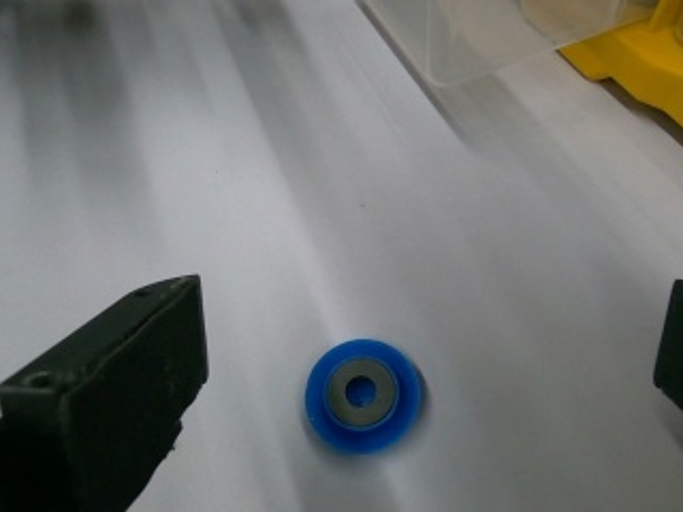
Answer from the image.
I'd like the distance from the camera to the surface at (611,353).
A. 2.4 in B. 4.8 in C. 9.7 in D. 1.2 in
B
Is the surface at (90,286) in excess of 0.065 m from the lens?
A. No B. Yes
B
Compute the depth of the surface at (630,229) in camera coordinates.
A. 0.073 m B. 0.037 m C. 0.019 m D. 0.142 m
D
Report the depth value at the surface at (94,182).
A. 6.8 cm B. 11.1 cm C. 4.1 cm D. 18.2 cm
D
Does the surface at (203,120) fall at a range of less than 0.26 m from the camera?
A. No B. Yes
B
